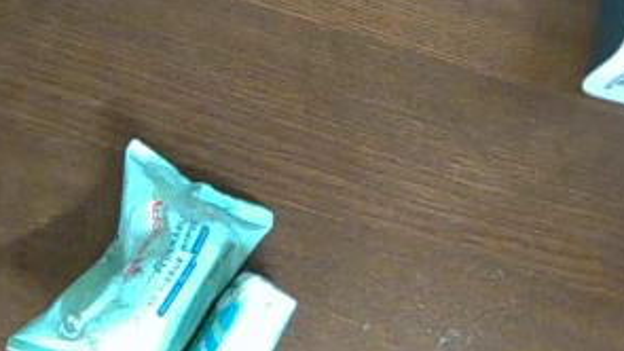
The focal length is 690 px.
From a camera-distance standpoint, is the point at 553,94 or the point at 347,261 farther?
the point at 553,94

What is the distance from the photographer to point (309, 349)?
0.372 metres

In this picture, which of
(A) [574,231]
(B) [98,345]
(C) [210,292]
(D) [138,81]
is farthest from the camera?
(A) [574,231]

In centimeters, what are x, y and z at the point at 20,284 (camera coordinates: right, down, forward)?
(-15.2, 5.7, 35.2)

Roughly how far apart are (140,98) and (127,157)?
0.044m

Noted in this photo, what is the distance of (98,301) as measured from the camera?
12.56 inches

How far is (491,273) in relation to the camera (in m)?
0.392

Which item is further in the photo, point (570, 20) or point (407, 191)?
point (570, 20)

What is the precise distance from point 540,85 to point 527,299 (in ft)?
0.412

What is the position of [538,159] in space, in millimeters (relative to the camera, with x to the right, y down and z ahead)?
(132, -9, 404)

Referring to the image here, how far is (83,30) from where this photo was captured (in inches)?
14.69

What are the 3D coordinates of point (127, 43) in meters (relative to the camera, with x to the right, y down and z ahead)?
(-0.100, -0.072, 0.376)

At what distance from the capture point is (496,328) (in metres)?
0.389

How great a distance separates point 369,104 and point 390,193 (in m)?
0.052

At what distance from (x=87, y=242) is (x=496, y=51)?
255 mm

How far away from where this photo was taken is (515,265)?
15.56 inches

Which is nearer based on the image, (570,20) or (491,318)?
(491,318)

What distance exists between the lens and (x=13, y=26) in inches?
14.48

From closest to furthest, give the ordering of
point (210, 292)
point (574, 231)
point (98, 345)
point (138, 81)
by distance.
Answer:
point (98, 345)
point (210, 292)
point (138, 81)
point (574, 231)

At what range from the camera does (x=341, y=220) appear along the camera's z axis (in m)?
0.383

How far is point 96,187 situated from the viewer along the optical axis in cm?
36.4

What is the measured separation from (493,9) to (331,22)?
9.8cm

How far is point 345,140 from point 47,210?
0.542ft
